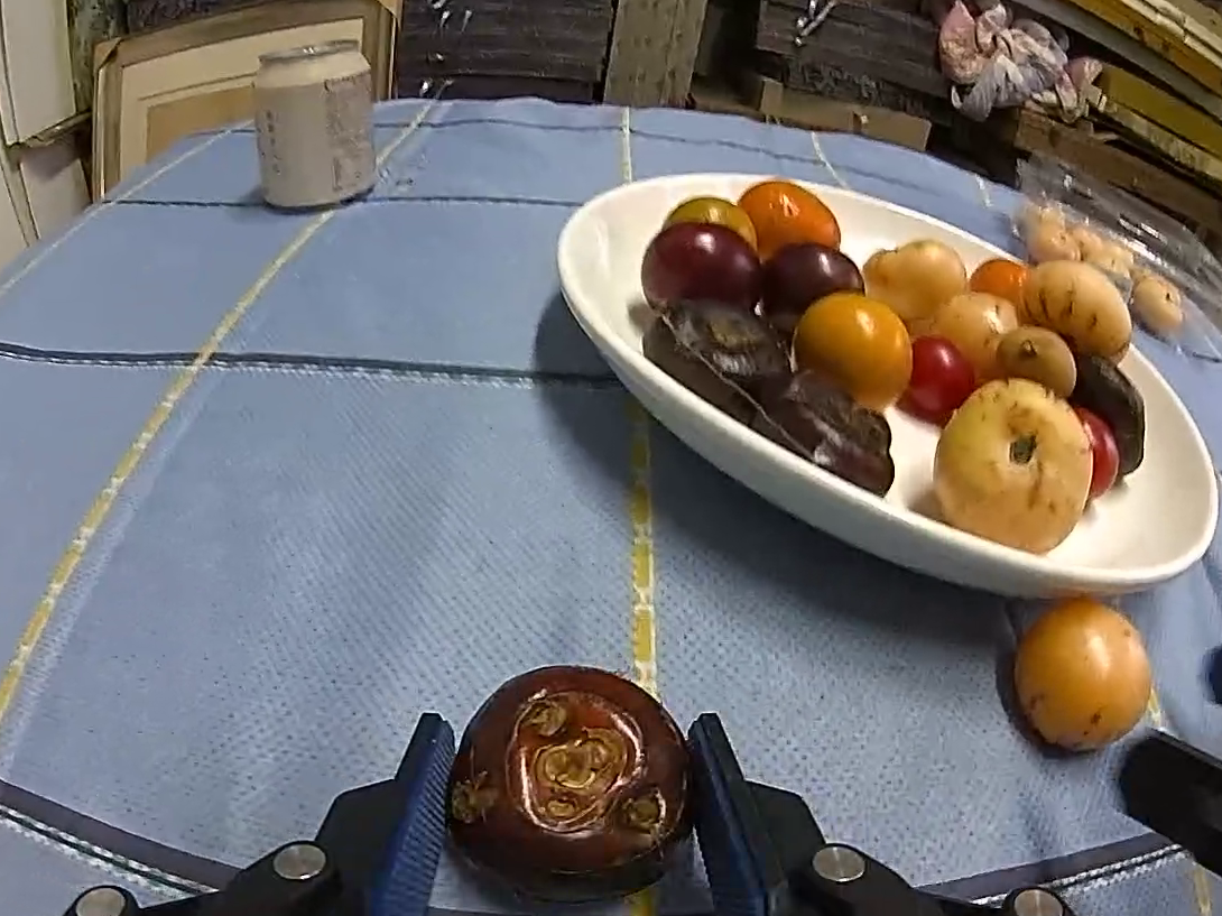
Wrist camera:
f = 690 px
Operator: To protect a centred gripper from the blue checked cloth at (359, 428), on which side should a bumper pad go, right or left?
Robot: left
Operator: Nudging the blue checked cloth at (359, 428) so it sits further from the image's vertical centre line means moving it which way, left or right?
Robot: left
